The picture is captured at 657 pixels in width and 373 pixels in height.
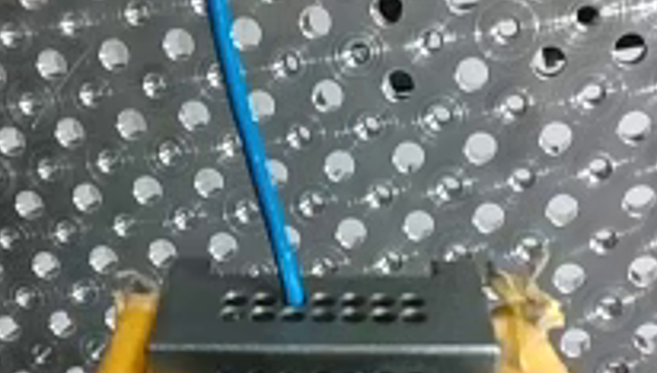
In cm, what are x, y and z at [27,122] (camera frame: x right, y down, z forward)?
(-9.8, -2.1, 31.7)

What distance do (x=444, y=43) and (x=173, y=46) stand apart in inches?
3.28

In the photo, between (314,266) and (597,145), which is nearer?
(597,145)

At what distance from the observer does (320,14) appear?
0.29 metres

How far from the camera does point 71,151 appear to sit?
0.32m

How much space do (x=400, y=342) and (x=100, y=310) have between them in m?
0.23

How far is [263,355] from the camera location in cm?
11.7

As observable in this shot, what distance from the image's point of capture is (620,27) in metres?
0.27

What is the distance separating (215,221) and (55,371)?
85 mm

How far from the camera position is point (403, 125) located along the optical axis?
0.29 m

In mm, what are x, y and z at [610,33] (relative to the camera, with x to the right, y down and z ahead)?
(78, -42, 273)

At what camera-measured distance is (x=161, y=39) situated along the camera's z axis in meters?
0.30

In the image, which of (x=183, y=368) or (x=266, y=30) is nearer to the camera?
(x=183, y=368)

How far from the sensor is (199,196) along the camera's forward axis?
0.31 m

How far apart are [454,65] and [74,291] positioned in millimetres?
149

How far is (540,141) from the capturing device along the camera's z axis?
11.18 inches

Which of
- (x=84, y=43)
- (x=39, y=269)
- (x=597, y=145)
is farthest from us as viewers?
(x=39, y=269)
